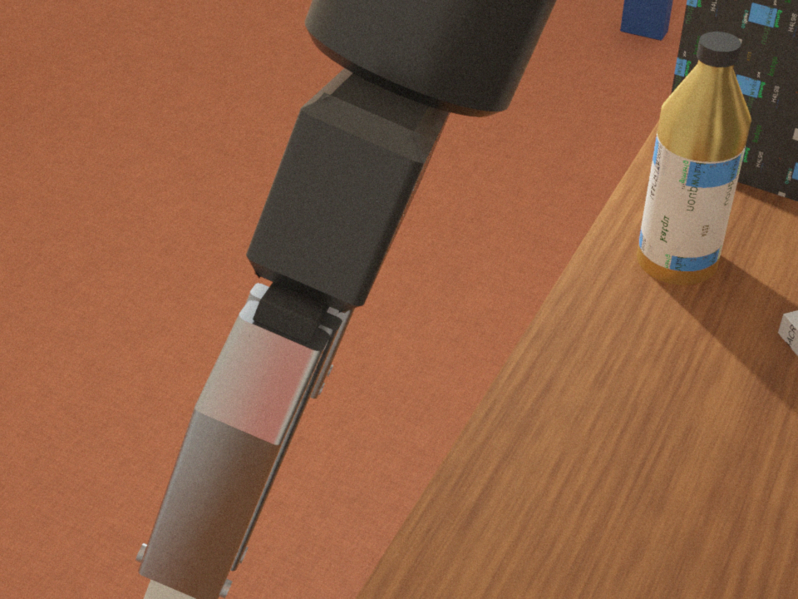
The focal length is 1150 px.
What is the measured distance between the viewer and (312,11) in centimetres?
28.1

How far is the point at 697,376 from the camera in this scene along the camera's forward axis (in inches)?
34.41

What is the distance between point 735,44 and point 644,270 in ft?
0.69

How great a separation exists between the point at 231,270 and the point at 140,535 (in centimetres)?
64.7

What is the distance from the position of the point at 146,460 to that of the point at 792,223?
4.008 ft

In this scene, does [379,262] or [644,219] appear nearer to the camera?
[379,262]

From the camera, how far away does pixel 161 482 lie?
1.87 meters

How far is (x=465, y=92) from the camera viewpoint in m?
0.27

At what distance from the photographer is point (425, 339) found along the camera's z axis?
2121 mm

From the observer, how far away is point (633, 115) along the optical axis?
269.0cm

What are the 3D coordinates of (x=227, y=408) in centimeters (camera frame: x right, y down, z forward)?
(-3.7, 2.3, 24.8)

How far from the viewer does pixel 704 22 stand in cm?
99.0

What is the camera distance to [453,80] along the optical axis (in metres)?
0.27

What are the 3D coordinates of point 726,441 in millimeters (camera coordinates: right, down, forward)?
(235, 102, 825)

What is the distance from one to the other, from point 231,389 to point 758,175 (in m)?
0.89

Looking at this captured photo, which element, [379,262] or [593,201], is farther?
[593,201]

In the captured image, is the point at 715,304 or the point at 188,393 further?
the point at 188,393
